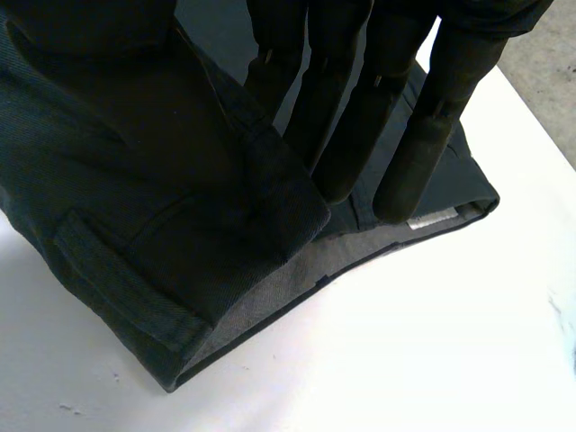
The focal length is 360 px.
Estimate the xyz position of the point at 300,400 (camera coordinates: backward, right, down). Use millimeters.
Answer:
(-162, 7, 86)

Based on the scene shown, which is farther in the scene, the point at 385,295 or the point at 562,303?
the point at 562,303

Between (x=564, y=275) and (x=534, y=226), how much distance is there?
0.058m

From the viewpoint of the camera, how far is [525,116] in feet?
1.899

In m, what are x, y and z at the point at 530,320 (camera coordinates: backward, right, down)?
(-0.294, 0.206, 0.090)

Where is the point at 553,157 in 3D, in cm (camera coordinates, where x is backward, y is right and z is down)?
(-56.1, 43.0, -8.8)

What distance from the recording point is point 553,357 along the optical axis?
0.941ft

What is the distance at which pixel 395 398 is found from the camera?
190 mm

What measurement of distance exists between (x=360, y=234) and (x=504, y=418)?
0.151 meters

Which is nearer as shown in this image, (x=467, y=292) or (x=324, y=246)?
(x=324, y=246)

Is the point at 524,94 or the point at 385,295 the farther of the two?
the point at 524,94

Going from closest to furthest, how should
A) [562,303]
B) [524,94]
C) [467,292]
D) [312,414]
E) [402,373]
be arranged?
1. [312,414]
2. [402,373]
3. [467,292]
4. [562,303]
5. [524,94]

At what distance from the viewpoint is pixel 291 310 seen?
0.181 metres

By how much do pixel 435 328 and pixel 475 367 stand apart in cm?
4.0

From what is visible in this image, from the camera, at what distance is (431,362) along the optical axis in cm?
21.4

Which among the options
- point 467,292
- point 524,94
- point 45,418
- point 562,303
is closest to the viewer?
point 45,418

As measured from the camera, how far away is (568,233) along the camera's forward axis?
43.6cm

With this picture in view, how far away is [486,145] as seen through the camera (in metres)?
0.417

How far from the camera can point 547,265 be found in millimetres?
359

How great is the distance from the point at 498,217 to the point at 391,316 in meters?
0.205

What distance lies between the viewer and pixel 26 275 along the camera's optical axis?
0.137 metres

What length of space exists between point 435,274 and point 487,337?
2.33 inches

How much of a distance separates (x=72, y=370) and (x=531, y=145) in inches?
24.13
